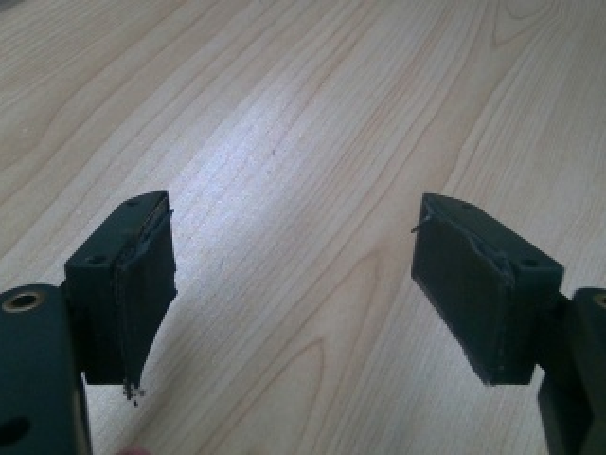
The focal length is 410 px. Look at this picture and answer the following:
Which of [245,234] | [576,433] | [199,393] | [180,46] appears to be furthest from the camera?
[180,46]

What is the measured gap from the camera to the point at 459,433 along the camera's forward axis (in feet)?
0.452

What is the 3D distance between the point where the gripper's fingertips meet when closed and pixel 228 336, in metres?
0.051

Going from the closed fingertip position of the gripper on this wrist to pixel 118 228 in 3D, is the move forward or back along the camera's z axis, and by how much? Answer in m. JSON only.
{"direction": "back", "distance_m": 0.026}

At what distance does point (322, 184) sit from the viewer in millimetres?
162

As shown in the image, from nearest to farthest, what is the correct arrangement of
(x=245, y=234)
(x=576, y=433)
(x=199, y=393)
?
(x=576, y=433), (x=199, y=393), (x=245, y=234)

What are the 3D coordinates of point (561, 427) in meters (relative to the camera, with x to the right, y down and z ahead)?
(0.041, 0.032, 0.069)

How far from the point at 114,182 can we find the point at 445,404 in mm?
137

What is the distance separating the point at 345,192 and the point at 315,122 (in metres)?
0.034

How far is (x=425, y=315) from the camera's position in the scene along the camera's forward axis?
5.95 inches

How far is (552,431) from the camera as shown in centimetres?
7.1

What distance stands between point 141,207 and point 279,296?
0.207ft

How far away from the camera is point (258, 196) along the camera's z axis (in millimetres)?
154

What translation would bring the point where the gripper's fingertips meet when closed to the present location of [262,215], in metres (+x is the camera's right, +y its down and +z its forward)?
(-0.011, 0.000, 0.043)

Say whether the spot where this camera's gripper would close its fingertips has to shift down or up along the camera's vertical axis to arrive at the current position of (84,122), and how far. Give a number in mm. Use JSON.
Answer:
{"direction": "up", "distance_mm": 35}

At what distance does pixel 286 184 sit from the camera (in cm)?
15.8

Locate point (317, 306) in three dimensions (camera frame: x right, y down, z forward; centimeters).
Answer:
(0.5, 2.7, 14.3)

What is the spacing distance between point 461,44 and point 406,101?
0.055m

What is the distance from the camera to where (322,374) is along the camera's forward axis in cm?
13.5

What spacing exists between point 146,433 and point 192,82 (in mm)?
130

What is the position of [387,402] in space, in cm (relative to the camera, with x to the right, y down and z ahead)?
(2.7, 5.7, 13.6)

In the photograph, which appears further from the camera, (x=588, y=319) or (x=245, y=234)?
(x=245, y=234)

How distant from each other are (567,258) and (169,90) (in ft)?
0.578

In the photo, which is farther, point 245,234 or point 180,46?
point 180,46

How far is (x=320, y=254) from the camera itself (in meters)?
0.151

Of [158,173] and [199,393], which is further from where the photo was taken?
[158,173]

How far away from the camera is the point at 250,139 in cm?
16.3
